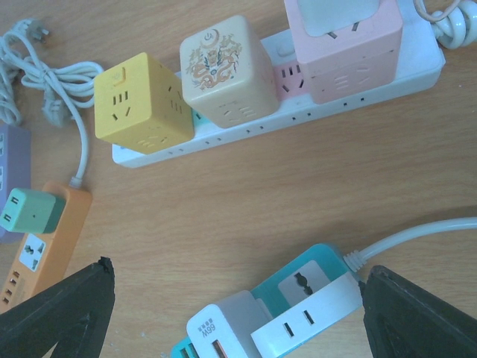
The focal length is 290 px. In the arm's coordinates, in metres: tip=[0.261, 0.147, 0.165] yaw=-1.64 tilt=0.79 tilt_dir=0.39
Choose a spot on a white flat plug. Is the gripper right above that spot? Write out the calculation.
White flat plug: at (310, 324)
Going straight down, the gripper lands at: (310, 264)
Error right in the image ≈ 0.009 m
Error up in the image ≈ -0.027 m
Image right, in the arm's axes = (cos(yaw), sin(yaw)) = (cos(-1.64), sin(-1.64)) = (-0.069, -0.998)
Image up, in the arm's axes = (-sin(yaw), cos(yaw)) = (0.998, -0.069)
Move = error right * image right + error up * image up = 0.009 * (-0.069, -0.998) + (-0.027) * (0.998, -0.069) = (-0.028, -0.007) m
Target = tip + move = (0.261, 0.147) + (-0.028, -0.007) = (0.233, 0.140) m
Length of the move = sqrt((-0.028)^2 + (-0.007)^2) = 0.029 m
Lined up (within 0.02 m)? 0.029 >= 0.02, so no
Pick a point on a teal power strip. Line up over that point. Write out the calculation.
Teal power strip: at (317, 272)
Going straight down, the gripper lands at: (310, 264)
Error right in the image ≈ 0.004 m
Error up in the image ≈ -0.006 m
Image right, in the arm's axes = (cos(yaw), sin(yaw)) = (cos(-1.64), sin(-1.64)) = (-0.069, -0.998)
Image up, in the arm's axes = (-sin(yaw), cos(yaw)) = (0.998, -0.069)
Move = error right * image right + error up * image up = 0.004 * (-0.069, -0.998) + (-0.006) * (0.998, -0.069) = (-0.006, -0.004) m
Target = tip + move = (0.261, 0.147) + (-0.006, -0.004) = (0.255, 0.143) m
Length of the move = sqrt((-0.006)^2 + (-0.004)^2) = 0.007 m
Lined up before the move (within 0.02 m)? 0.007 < 0.02, so yes
